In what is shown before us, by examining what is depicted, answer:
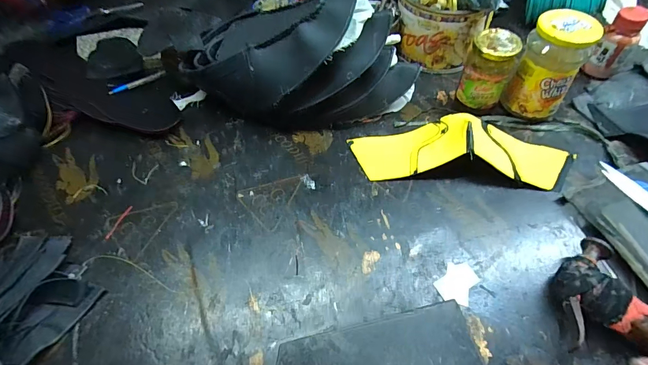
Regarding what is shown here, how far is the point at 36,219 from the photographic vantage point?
1.505 feet

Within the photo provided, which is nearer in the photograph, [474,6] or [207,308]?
[207,308]

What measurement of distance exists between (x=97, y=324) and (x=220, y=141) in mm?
275

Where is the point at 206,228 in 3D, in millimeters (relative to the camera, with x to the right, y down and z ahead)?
(-147, 58, 444)

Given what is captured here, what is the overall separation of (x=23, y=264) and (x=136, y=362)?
0.599ft

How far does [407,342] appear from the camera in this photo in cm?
33.5

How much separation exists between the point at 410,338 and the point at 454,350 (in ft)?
0.132

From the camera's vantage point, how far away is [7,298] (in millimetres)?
373

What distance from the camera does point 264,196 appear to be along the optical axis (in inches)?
18.44

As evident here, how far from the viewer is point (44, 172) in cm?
51.1

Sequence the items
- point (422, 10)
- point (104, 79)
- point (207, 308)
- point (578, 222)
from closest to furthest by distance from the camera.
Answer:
1. point (207, 308)
2. point (578, 222)
3. point (422, 10)
4. point (104, 79)

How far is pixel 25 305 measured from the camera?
0.375 meters

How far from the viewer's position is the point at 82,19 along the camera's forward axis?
26.98 inches

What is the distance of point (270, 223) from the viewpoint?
0.445 metres

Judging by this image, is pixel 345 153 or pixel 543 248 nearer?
pixel 543 248

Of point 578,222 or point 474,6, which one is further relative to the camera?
point 474,6

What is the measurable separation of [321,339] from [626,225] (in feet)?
1.190

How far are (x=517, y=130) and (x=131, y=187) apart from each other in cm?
55.3

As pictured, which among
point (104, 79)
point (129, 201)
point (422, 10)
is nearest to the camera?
point (129, 201)

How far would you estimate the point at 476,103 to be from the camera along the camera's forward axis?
506 mm

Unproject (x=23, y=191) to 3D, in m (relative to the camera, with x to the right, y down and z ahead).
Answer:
(-0.410, 0.012, 0.484)

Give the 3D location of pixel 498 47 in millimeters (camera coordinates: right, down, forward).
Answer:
(219, -171, 447)

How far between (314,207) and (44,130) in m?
0.424
